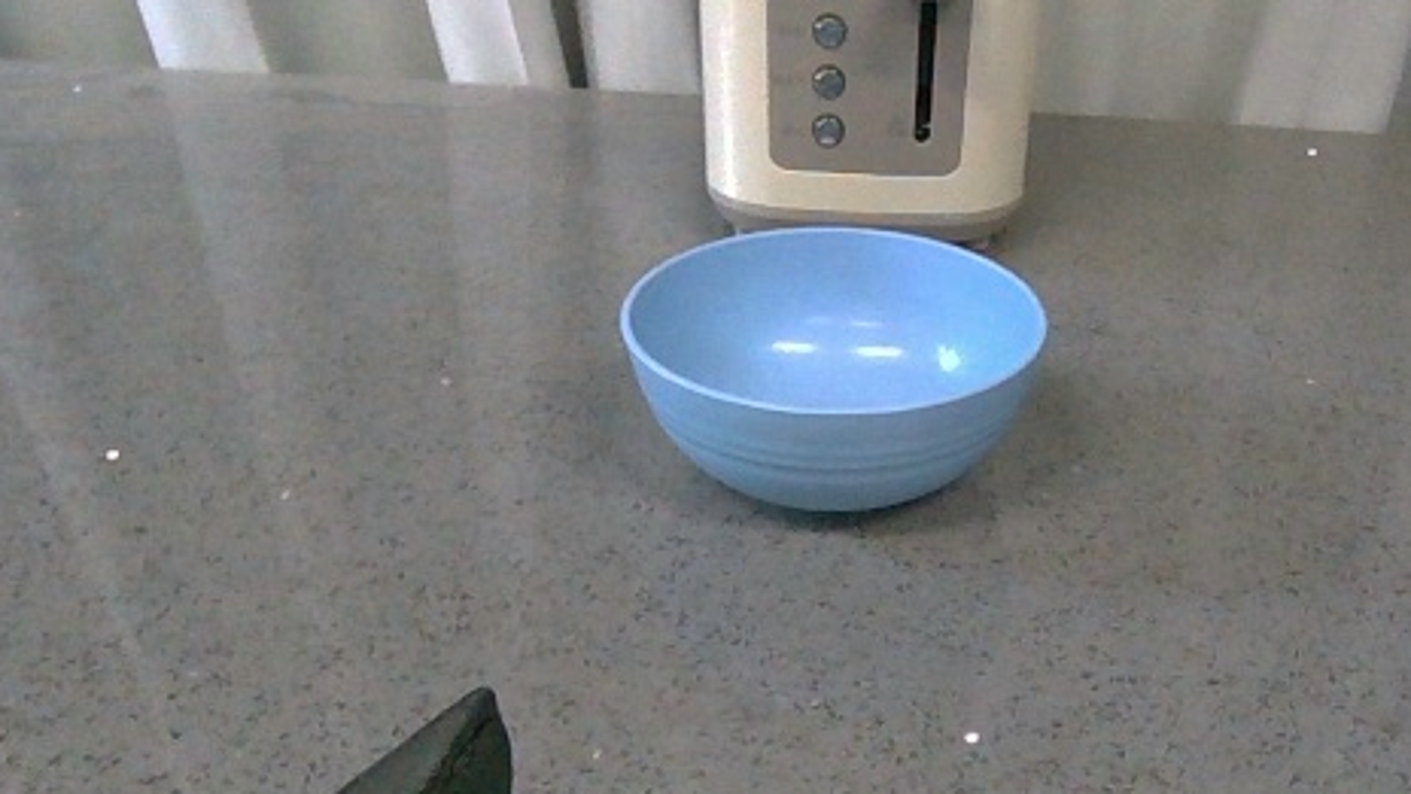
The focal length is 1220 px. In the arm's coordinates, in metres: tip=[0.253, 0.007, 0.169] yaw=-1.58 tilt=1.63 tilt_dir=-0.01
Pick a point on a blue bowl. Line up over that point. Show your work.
Blue bowl: at (834, 363)
Going straight down, the gripper lands: below the picture
Offset right in the picture: about -0.026 m
Offset up in the picture: about 0.342 m
Picture right, in the arm's axes = (cos(yaw), sin(yaw)) = (cos(-1.58), sin(-1.58)) = (-0.009, -1.000)
Picture up, in the arm's axes = (-sin(yaw), cos(yaw)) = (1.000, -0.009)
Move = offset right * picture right + offset up * picture up = -0.026 * (-0.009, -1.000) + 0.342 * (1.000, -0.009) = (0.342, 0.023) m
New position = tip + move = (0.253, 0.007) + (0.342, 0.023) = (0.595, 0.030) m
Length of the move = sqrt(0.342^2 + 0.023^2) = 0.343 m
Lined up to begin with (within 0.02 m)? 0.343 >= 0.02, so no
